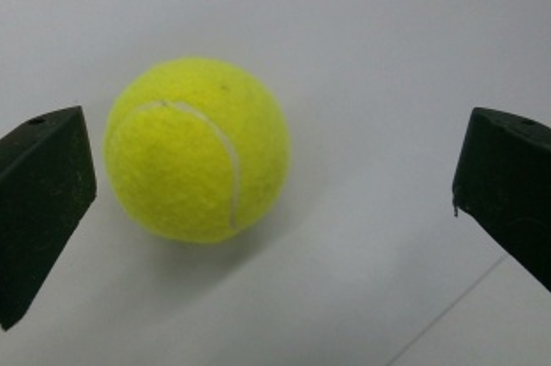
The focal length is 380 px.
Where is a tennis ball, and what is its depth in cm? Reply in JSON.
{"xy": [196, 136], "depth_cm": 10.9}
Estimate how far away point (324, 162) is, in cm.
17.7
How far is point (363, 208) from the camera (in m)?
0.170
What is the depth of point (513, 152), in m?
0.072
